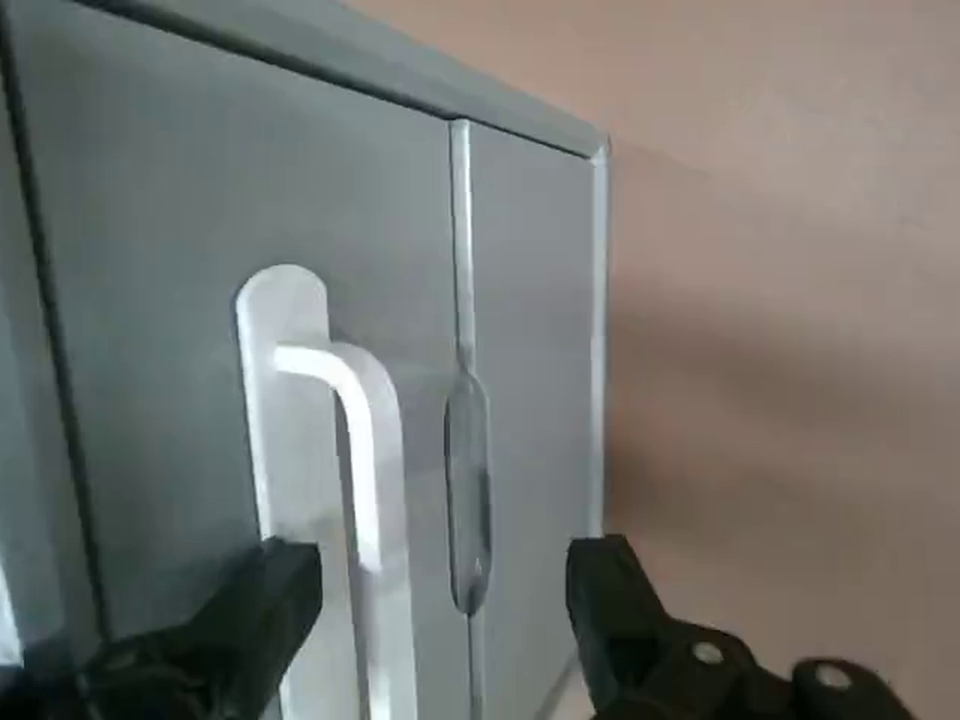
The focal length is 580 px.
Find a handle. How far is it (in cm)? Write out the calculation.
Position in the image: (294, 366)
Endpoints: (256, 501), (404, 486)
Size in pixels = sqrt((404 - 256)^2 + (501 - 486)^2) = 149 px
True size ≈ 3.9 cm
Distance = focal length * true size / size in pixels = 580 * 3.9 / 149 = 15.2 cm
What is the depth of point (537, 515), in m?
0.31
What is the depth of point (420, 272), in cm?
21.1
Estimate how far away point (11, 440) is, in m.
0.10
